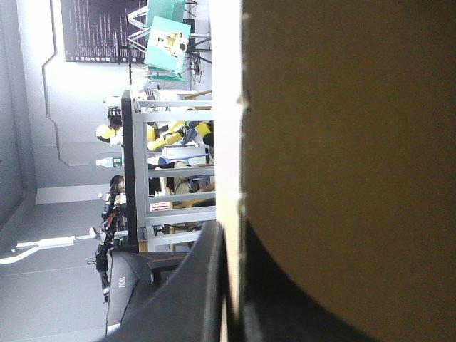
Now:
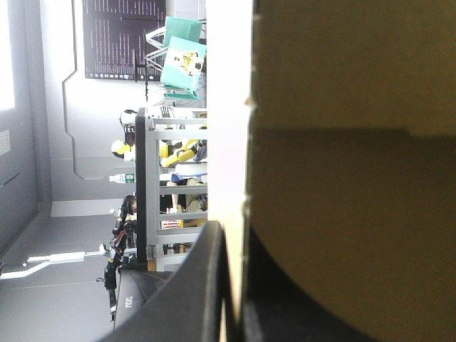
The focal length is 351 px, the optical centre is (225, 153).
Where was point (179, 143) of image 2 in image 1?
[166, 126]
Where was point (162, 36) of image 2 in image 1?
[144, 16]
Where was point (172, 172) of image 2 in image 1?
[158, 155]
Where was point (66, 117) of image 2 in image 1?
[47, 102]
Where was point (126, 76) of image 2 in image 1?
[108, 59]
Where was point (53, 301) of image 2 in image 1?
[43, 286]
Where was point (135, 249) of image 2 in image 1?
[125, 232]
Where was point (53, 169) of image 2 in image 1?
[36, 156]
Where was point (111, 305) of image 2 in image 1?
[104, 286]
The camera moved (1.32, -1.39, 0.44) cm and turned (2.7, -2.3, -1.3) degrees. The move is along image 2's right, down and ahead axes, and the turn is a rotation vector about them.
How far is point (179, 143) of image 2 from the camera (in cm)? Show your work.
Match in image 1: (166, 126)
Lens distortion: small
With the camera's turn undone = (166, 126) rotated by (-2.7, 2.3, 1.3) degrees = (181, 142)
Parallax in x = 181 - 179 = 2 px, too small to triangulate
Depth by eye ~ 307.9 cm
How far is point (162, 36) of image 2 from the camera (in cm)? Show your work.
Match in image 1: (144, 16)
Lens distortion: small
With the camera's turn undone = (144, 16) rotated by (-2.7, 2.3, 1.3) degrees = (163, 34)
Parallax in y = 34 - 36 = -2 px, too small to triangulate
Depth by eye ~ 299.9 cm
